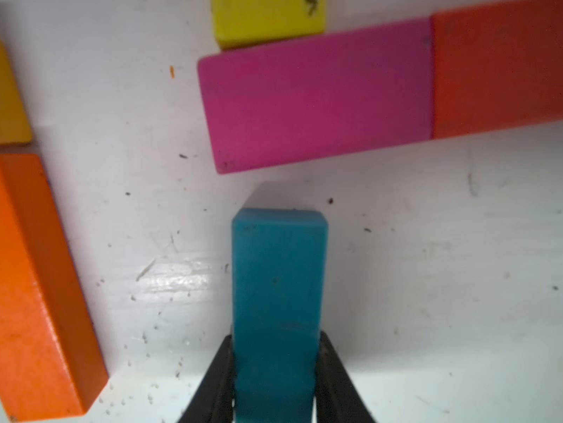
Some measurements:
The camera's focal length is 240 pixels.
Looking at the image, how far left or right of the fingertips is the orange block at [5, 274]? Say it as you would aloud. Eight centimetres left.
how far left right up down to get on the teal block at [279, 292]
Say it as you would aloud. Zero centimetres right, four centimetres up.
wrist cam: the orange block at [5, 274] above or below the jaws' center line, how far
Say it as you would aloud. Four centimetres up.
